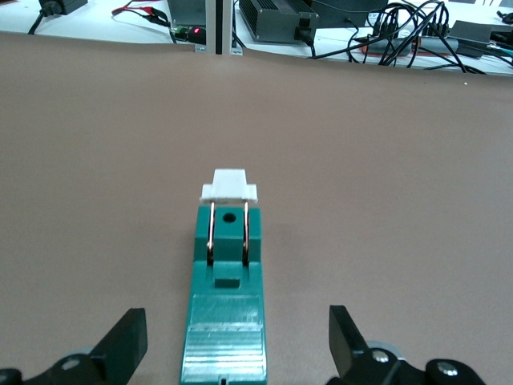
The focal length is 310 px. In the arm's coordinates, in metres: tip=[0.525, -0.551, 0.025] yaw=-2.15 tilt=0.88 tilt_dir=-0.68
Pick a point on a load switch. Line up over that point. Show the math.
Load switch: pixel (227, 305)
Where the gripper would land: (239, 316)
Gap right in the image ≈ -0.007 m
Gap up in the image ≈ 0.006 m
Image right, in the arm's axes = (cos(yaw), sin(yaw)) = (cos(-2.15), sin(-2.15)) = (-0.547, -0.837)
Image up, in the arm's axes = (-sin(yaw), cos(yaw)) = (0.837, -0.547)
Move = gap right × image right + gap up × image up = -0.007 × (-0.547, -0.837) + 0.006 × (0.837, -0.547) = (0.009, 0.003) m
Target = tip + move = (0.525, -0.551) + (0.009, 0.003) = (0.534, -0.548) m
Distance to move = √(0.009² + 0.003²) = 0.009 m
Lined up before the move (within 0.02 m)? 0.009 < 0.02, so yes
